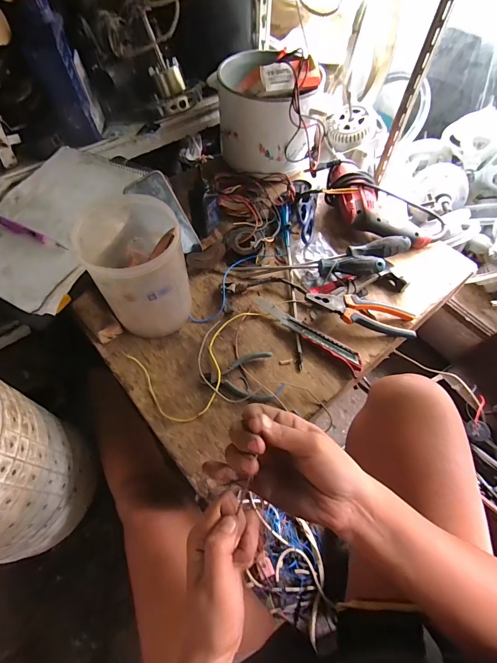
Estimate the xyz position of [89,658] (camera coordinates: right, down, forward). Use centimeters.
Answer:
(-27.9, 57.3, 57.4)

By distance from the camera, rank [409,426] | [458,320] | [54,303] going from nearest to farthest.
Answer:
1. [409,426]
2. [54,303]
3. [458,320]

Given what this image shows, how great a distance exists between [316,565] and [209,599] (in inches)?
19.91

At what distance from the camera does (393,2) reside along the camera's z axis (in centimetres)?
84.6

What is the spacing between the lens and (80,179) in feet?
1.943

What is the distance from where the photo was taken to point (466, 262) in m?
0.649

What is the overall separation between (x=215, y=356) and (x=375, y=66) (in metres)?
1.006

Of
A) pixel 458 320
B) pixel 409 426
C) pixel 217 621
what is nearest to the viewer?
pixel 217 621

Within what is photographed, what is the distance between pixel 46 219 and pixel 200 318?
0.994 feet

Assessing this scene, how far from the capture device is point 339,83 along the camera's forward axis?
811 mm

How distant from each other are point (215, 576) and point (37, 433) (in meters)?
0.383

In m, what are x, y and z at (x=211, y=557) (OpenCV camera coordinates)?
(-0.028, 0.169, 0.246)

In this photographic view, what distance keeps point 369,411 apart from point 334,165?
0.530 m

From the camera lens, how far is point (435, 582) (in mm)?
266

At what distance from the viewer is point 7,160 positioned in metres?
0.601

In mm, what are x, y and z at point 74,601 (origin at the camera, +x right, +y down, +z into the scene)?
(-318, 492, 597)

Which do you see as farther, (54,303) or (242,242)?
(242,242)

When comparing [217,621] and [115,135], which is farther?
[115,135]

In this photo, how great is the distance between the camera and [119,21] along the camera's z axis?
666 millimetres

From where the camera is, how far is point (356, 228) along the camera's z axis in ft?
2.177

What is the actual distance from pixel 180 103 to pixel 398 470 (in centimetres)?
76.1

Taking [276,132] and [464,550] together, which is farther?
[276,132]

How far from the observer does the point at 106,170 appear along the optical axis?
1.945 feet
